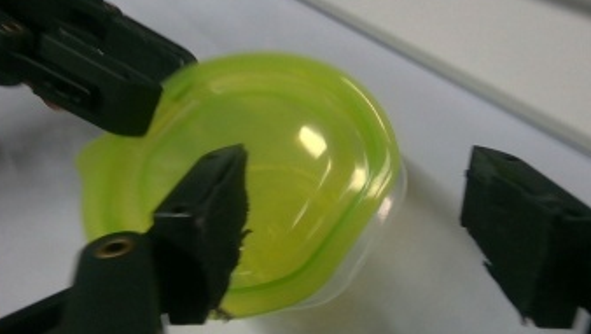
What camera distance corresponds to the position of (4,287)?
0.187 metres

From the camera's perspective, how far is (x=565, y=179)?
172mm

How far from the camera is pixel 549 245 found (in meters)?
0.067

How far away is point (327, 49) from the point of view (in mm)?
252

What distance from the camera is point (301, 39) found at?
0.865 feet

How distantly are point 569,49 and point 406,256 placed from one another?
6.02 inches

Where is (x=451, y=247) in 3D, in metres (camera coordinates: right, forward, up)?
(0.068, 0.163, -0.035)

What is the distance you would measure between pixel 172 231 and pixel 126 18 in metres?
0.138

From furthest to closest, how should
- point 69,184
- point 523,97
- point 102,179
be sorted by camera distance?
point 69,184, point 523,97, point 102,179

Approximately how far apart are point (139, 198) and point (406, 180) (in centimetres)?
12.0

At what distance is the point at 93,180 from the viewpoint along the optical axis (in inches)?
5.12

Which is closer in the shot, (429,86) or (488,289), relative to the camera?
(488,289)

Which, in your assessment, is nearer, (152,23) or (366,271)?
(366,271)

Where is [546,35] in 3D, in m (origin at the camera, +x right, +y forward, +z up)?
(0.147, 0.211, 0.077)

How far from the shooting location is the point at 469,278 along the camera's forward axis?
0.154 meters

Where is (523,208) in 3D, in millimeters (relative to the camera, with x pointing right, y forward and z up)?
(46, 74, -8)

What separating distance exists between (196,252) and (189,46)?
0.786 feet

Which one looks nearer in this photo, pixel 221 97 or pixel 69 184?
pixel 221 97

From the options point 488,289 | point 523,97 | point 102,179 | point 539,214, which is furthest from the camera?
point 523,97

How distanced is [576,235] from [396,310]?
0.323 ft

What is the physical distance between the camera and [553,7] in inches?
8.78

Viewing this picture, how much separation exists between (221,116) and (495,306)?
0.133 metres

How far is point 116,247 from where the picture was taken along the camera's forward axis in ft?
0.230
